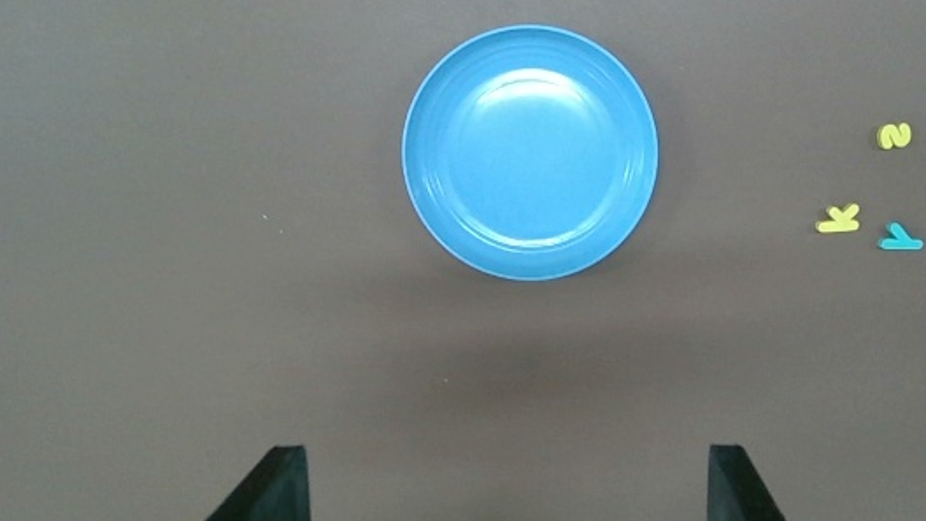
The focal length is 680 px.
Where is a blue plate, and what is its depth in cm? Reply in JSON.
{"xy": [530, 134], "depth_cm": 53.9}
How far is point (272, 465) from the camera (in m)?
0.137
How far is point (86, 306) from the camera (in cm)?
56.2
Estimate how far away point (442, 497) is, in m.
0.590
